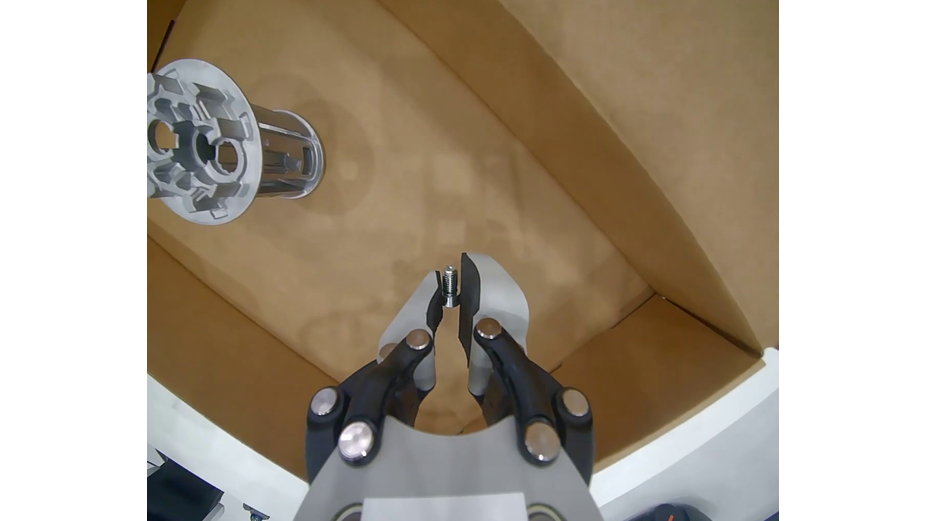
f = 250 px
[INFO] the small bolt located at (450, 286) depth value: 11.5 cm
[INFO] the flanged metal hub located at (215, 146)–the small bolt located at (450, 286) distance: 10.3 cm
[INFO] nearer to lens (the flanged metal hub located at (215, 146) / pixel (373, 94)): The flanged metal hub located at (215, 146)
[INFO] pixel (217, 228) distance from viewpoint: 15.1 cm
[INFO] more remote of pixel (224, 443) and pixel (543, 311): Pixel (224, 443)
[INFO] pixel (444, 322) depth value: 16.0 cm
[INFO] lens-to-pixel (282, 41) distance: 11.3 cm
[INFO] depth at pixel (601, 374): 13.9 cm
